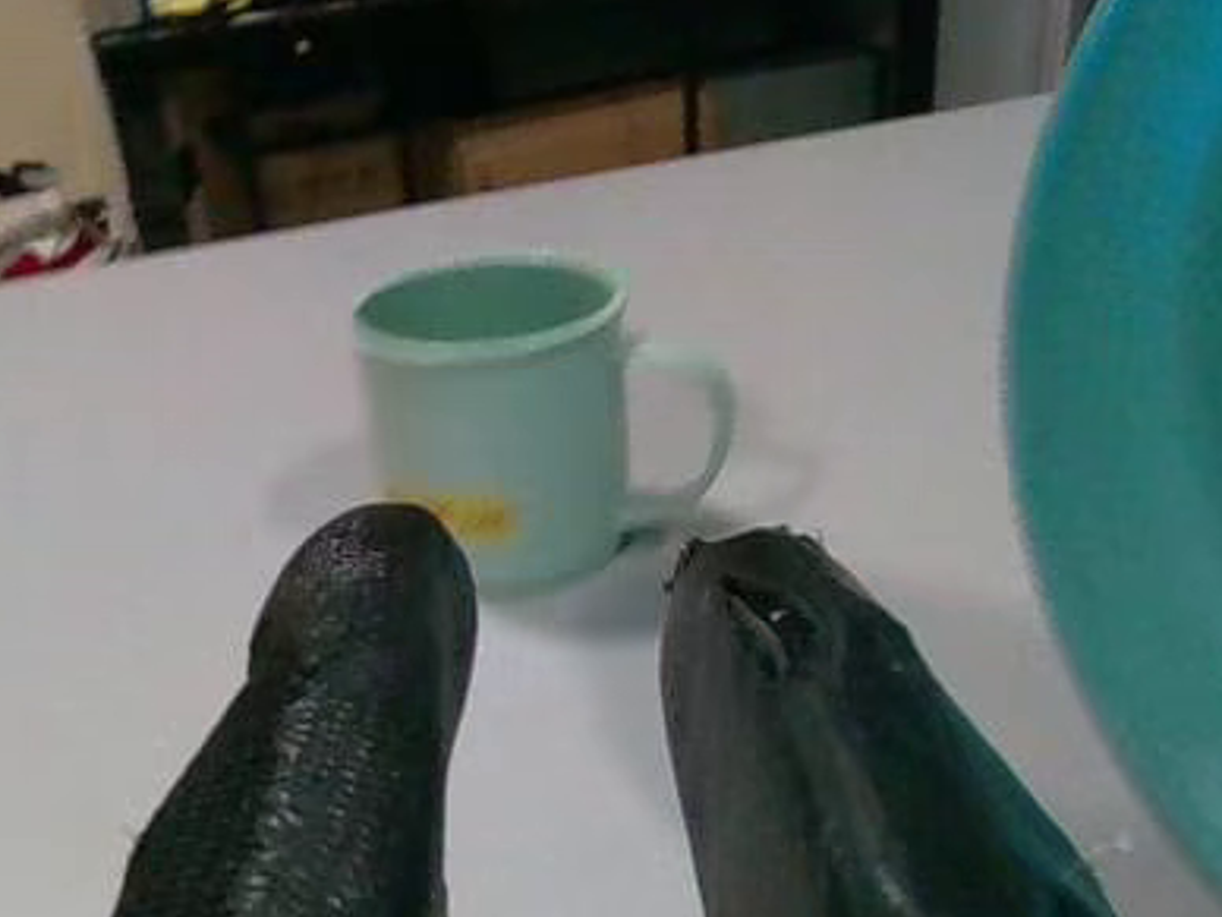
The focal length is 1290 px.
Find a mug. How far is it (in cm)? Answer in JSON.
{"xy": [508, 423], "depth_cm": 35.6}
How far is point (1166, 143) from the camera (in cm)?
19.1
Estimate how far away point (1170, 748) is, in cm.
17.7
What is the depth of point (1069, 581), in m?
0.185
